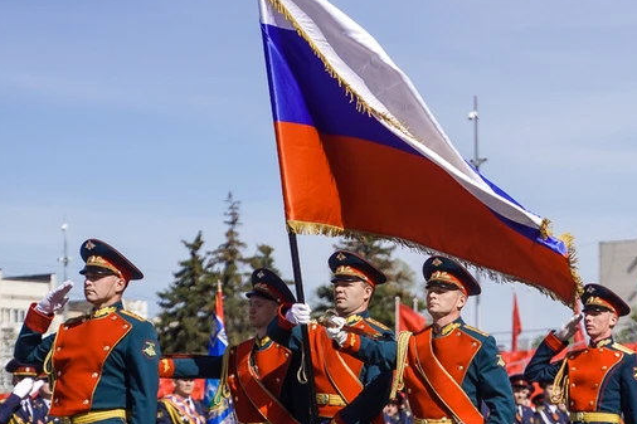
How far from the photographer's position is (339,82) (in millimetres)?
9827

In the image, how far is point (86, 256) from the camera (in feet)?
27.9

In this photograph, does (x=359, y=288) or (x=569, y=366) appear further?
(x=569, y=366)

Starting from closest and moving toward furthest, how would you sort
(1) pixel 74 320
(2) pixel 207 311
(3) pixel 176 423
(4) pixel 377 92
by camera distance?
(1) pixel 74 320
(4) pixel 377 92
(3) pixel 176 423
(2) pixel 207 311

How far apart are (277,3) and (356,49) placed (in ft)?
1.83

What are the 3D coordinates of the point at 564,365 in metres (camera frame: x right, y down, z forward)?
(1.68, 1.05, 11.01)

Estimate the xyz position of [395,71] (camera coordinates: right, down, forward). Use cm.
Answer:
(47, -86, 990)

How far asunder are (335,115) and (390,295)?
52.3m

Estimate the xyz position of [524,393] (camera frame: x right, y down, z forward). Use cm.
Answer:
(232, 204, 1813)

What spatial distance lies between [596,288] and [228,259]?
165ft

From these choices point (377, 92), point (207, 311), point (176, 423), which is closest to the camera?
point (377, 92)

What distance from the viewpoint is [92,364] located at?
8.20 metres

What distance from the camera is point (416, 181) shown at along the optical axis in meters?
9.75

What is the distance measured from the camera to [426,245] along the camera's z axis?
31.8 ft

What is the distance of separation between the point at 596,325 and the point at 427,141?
1.98 meters

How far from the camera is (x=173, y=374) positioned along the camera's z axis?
9456mm

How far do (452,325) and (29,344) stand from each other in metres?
2.37

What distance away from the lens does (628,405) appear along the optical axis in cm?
1079

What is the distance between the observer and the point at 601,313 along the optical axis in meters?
10.8

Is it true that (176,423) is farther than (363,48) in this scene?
Yes

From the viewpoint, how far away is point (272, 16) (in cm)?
994

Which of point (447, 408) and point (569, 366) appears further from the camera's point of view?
point (569, 366)

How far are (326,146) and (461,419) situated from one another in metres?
1.93
